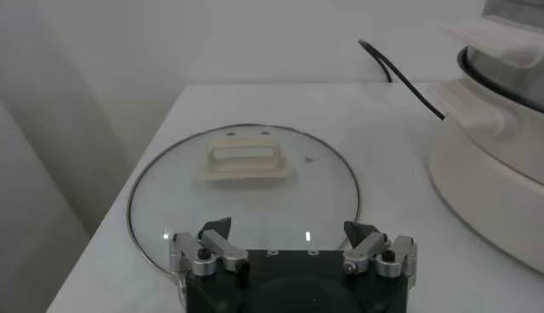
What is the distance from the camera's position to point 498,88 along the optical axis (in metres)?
0.240

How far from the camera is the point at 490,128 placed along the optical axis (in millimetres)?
233

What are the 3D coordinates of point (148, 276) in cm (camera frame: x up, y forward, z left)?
(-11.2, 26.1, 11.8)

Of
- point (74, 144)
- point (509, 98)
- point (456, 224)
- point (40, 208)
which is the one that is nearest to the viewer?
point (509, 98)

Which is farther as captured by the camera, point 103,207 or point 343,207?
point 103,207

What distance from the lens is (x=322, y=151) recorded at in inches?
16.01

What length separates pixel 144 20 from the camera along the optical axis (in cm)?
52.8

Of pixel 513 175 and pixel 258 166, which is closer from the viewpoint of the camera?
pixel 513 175

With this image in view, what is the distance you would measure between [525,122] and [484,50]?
6.8 cm

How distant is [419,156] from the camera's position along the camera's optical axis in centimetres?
40.6

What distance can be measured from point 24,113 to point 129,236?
56.1 cm

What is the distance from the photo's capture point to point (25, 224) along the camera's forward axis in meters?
0.518

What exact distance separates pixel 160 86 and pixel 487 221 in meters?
0.604

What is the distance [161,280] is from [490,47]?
1.086 ft

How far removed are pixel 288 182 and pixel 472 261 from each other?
0.684 feet

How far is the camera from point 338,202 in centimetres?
33.2

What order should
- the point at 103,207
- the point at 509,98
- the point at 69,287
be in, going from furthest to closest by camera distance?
the point at 103,207 → the point at 69,287 → the point at 509,98

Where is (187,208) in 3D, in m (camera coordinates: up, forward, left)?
(-0.059, 0.321, 0.099)

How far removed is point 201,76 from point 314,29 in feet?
0.824

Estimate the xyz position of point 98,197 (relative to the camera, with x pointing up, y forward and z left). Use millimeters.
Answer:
(-112, 779, 492)

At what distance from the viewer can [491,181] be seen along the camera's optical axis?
26.4cm

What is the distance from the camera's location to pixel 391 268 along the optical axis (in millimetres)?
144

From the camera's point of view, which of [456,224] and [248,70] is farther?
[248,70]
